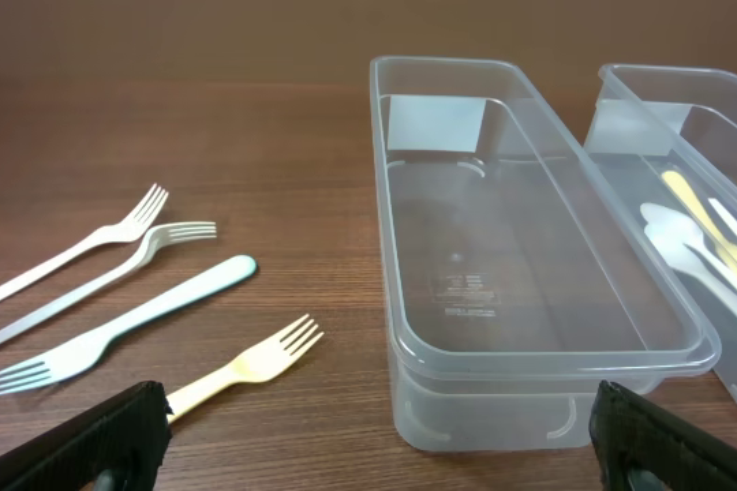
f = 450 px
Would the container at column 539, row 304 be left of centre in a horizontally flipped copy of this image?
Yes.
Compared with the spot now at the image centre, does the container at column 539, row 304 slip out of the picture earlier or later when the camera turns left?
Earlier.
